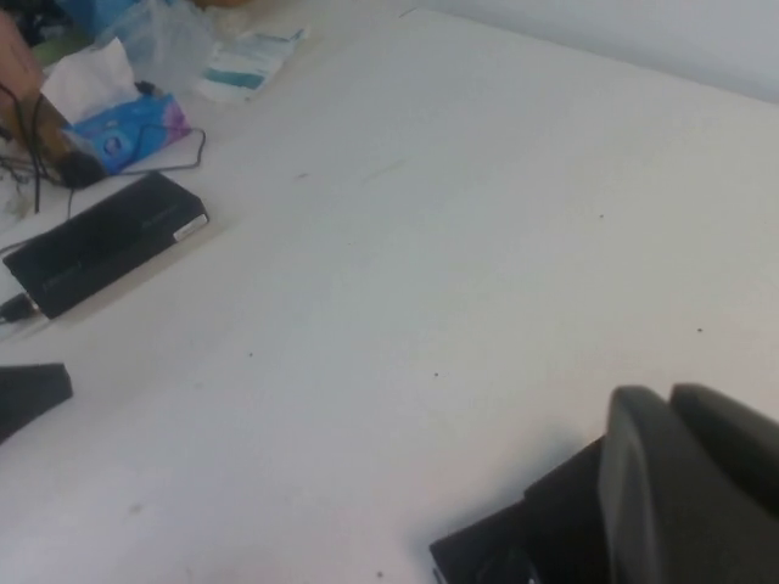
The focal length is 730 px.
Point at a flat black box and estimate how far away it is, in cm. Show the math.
Position in the image: (107, 241)
Opposite edges: (25, 290), (186, 190)
Apparent size = √((186 - 25)² + (290 - 190)²) = 190 px
True size ≈ 18.7 cm
Depth = focal length × true size / apparent size = 730 × 18.7 / 190 = 71.8 cm
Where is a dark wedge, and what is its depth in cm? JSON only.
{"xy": [31, 394], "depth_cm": 47.6}
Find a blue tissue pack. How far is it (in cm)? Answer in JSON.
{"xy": [123, 128], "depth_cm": 91.2}
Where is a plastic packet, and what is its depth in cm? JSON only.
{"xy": [245, 62], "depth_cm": 108.7}
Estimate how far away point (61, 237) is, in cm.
77.5
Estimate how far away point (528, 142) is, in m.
0.74
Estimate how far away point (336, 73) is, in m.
0.99
